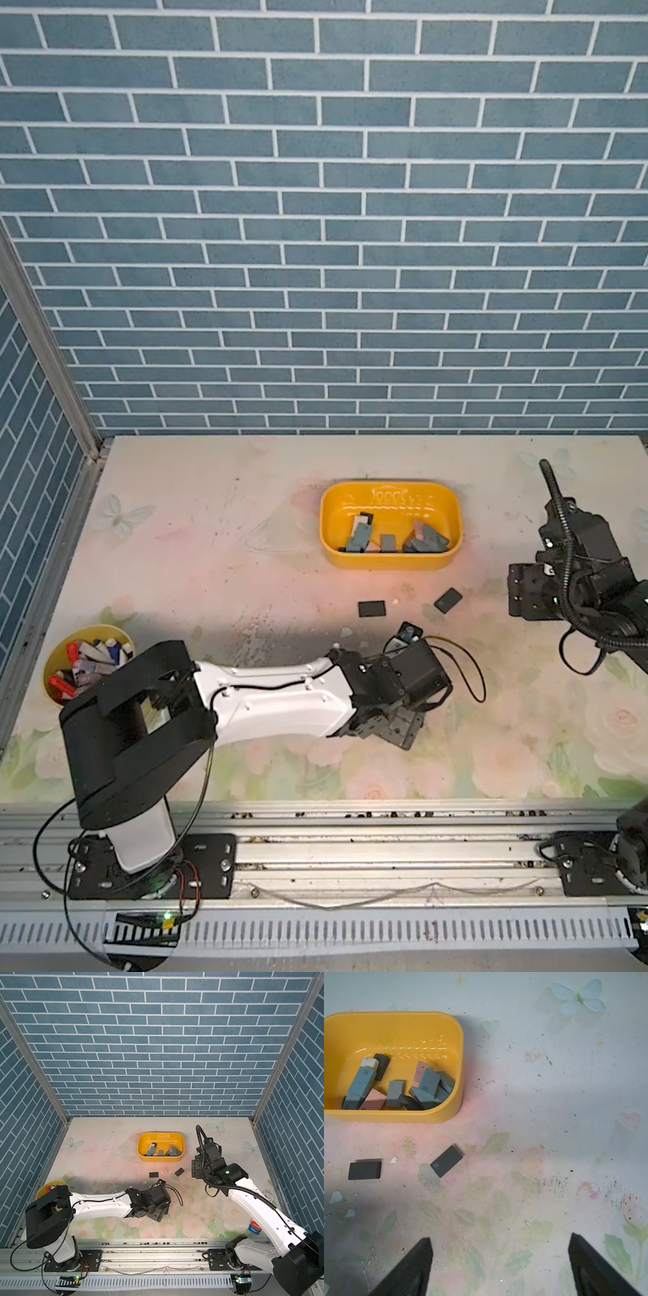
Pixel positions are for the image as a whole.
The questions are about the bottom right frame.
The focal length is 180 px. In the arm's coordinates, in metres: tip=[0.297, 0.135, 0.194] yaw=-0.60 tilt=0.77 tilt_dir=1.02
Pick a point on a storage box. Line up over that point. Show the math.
Storage box: pixel (327, 1041)
Spot straight below the gripper: (502, 1215)
Offset right in the picture ≈ -0.290 m
Offset up in the picture ≈ 0.252 m
Picture right, in the arm's axes = (cos(yaw), sin(yaw)) = (cos(-0.60), sin(-0.60)) = (0.825, -0.565)
Picture up, in the arm's axes = (-sin(yaw), cos(yaw)) = (0.565, 0.825)
Move = offset right * picture right + offset up * picture up = -0.290 * (0.825, -0.565) + 0.252 * (0.565, 0.825) = (-0.097, 0.372) m
Goal = tip + move = (0.297, 0.135) + (-0.097, 0.372) = (0.200, 0.507) m
Distance to move = sqrt((-0.097)^2 + 0.372^2) = 0.384 m
Lined up before the move (within 0.02 m)? 0.384 >= 0.02, so no
